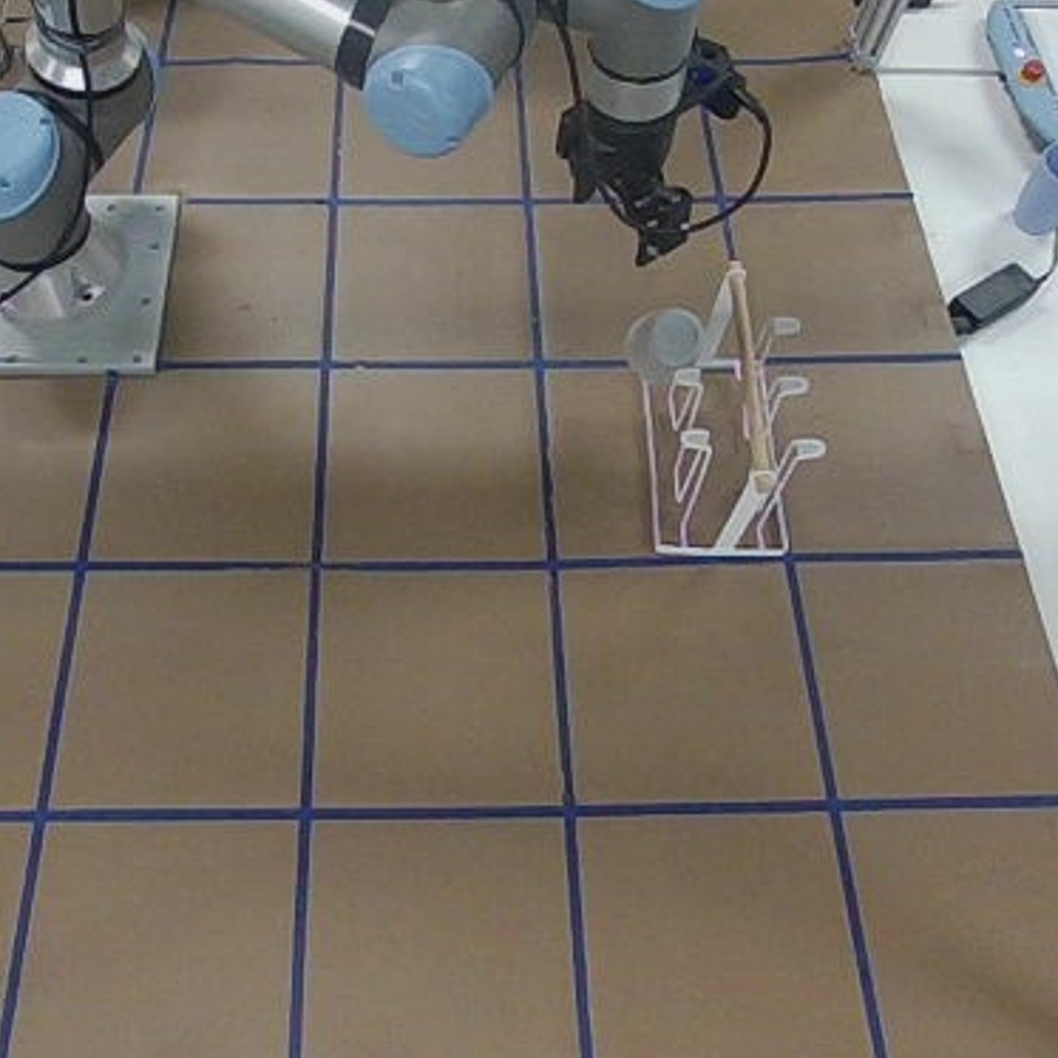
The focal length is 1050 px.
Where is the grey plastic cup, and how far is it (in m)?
(665, 341), 1.013 m
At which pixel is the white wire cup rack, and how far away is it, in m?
(719, 460), 1.110 m
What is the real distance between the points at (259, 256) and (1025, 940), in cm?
102.2
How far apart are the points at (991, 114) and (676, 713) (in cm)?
101.6
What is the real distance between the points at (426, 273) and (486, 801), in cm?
59.7
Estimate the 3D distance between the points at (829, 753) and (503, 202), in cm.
71.8
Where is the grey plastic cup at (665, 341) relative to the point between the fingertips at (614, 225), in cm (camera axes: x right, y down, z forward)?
5.7, 10.5, 4.1
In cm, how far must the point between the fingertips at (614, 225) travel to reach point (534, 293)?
25.9
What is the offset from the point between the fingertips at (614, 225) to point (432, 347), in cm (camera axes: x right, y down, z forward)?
-16.7, 9.9, 21.6
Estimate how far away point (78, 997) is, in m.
0.872
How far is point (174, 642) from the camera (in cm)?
102.5
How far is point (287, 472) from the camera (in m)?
1.113
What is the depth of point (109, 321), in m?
1.191
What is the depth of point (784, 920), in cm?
89.6
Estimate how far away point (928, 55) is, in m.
1.514
